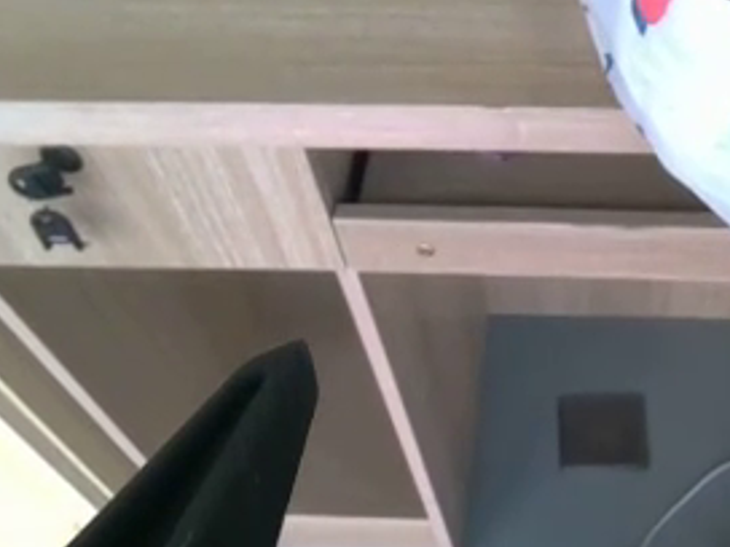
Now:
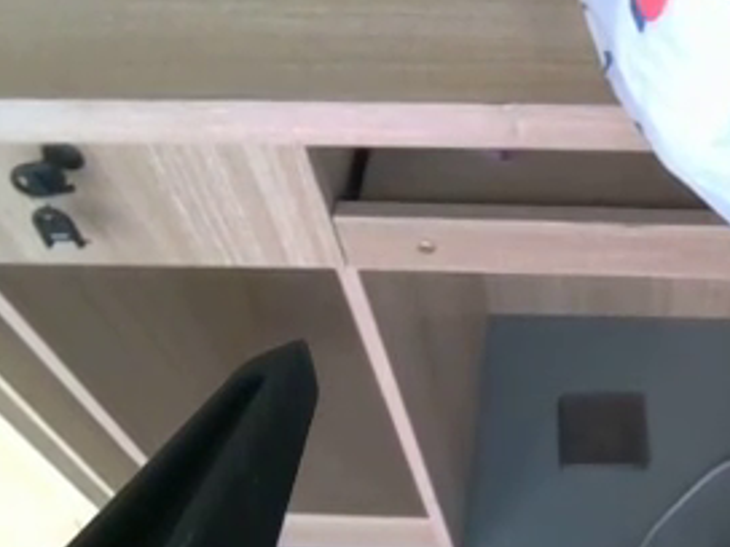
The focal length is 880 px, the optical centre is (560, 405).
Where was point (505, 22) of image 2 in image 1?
[506, 24]
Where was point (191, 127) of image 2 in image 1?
[190, 129]
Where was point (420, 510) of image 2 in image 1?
[419, 511]
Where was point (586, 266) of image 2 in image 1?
[587, 269]
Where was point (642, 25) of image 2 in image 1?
[644, 28]
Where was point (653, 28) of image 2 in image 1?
[655, 31]
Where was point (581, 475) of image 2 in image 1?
[580, 476]
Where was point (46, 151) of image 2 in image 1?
[45, 153]
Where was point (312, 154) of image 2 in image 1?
[312, 156]
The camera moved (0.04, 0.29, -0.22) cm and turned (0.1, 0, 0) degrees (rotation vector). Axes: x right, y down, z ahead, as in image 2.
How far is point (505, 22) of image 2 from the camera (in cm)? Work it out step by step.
Match in image 1: (506, 24)
Lens distortion: small
Without the rotation = (506, 24) rotated by (-0.1, 0, 0) degrees = (506, 26)
Disparity in y = 26 - 22 = 4 px, too small to triangulate
Depth by eye ~ 50.6 cm
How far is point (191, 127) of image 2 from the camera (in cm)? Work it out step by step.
Match in image 1: (190, 129)
Lens distortion: small
Without the rotation = (190, 129) rotated by (-0.1, 0, 0) degrees = (190, 131)
Disparity in y = 131 - 127 = 4 px, too small to triangulate
Depth by eye ~ 48.2 cm
